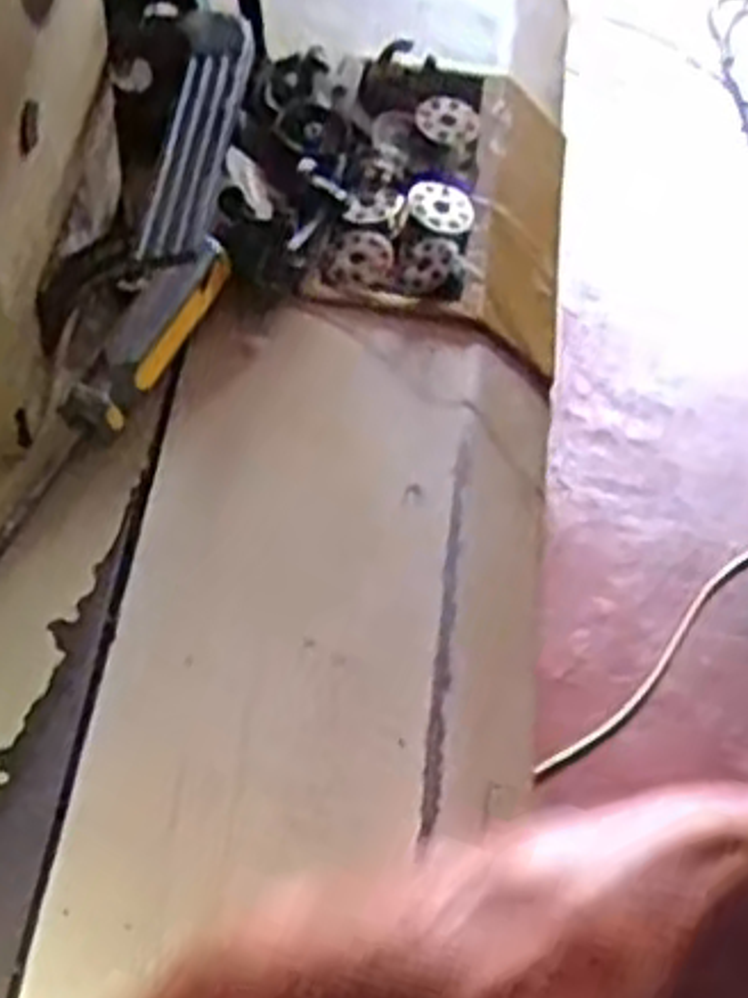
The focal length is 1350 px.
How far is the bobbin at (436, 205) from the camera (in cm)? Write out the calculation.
Edge pixels: (405, 208), (475, 208)
Real span ~ 2.5 cm
Apparent span = 475 - 405 = 70 px
Distance from the camera = focal length * real span / apparent span = 1350 * 2.5 / 70 = 48.2 cm
